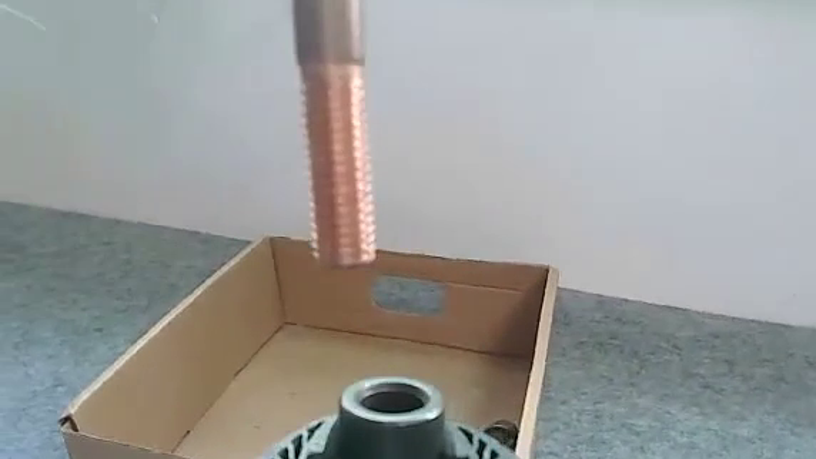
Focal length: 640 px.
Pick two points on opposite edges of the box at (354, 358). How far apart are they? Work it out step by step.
Real span ≈ 21.7 cm
Endpoints: (61, 423), (550, 315)
Span in the image = √((550 - 61)² + (423 - 315)²) = 501 px
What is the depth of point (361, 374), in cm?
38.9
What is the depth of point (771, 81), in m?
0.379
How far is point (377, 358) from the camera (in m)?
0.402
